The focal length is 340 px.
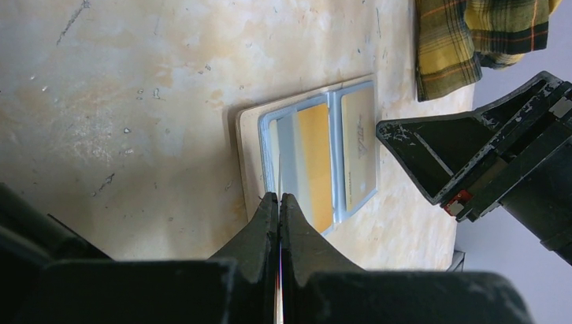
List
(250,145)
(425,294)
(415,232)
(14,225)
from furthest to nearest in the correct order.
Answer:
(415,232) → (250,145) → (14,225) → (425,294)

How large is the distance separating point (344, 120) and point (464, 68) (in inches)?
6.46

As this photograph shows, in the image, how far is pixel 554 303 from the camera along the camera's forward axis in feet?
1.90

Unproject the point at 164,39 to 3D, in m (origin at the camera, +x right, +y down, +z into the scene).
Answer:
(-0.049, -0.049, 0.134)

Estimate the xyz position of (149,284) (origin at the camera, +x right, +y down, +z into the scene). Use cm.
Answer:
(-1.3, 1.2, 3.2)

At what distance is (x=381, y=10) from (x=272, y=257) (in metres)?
0.25

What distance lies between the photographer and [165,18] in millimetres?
133

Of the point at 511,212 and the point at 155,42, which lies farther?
the point at 511,212

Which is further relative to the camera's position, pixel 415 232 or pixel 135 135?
pixel 415 232

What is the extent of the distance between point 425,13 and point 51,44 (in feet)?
1.01

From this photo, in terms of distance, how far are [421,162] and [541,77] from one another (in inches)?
3.54

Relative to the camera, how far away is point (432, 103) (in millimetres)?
400

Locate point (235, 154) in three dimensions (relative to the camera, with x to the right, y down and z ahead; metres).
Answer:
(-0.025, -0.004, 0.173)

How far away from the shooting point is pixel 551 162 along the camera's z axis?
19.2 centimetres

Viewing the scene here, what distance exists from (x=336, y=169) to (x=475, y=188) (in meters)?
0.09

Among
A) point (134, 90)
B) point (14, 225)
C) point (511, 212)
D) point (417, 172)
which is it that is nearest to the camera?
point (14, 225)

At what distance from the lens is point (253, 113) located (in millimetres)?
170

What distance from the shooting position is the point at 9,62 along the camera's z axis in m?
0.10

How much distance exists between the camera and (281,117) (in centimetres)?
18.3

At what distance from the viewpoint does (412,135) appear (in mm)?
254

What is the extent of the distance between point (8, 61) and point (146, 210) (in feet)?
0.23

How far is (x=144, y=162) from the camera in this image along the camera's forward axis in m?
0.14
